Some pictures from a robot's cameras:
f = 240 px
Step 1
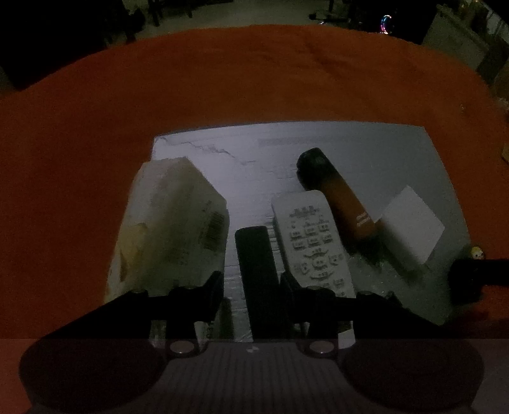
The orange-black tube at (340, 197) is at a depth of 21 centimeters.
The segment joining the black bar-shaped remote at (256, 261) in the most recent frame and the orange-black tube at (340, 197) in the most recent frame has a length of 10 centimeters.
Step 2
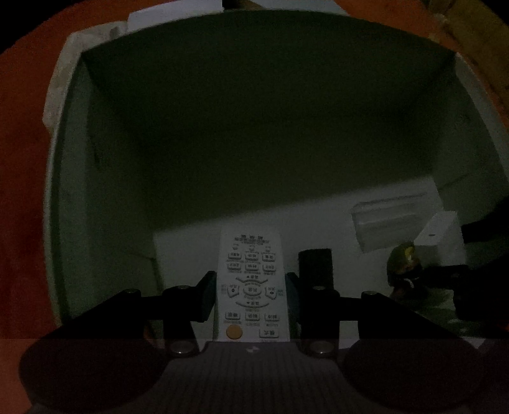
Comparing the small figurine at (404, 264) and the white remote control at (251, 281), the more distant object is the small figurine.
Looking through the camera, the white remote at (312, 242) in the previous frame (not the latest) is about 20 centimeters away.
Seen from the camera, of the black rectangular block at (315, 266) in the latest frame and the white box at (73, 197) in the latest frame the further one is the black rectangular block.
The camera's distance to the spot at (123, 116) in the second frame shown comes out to 16 centimeters.
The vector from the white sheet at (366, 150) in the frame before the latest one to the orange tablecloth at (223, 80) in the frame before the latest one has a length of 26 centimeters.
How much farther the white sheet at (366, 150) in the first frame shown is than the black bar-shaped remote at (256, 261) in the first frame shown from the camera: 9 centimeters.
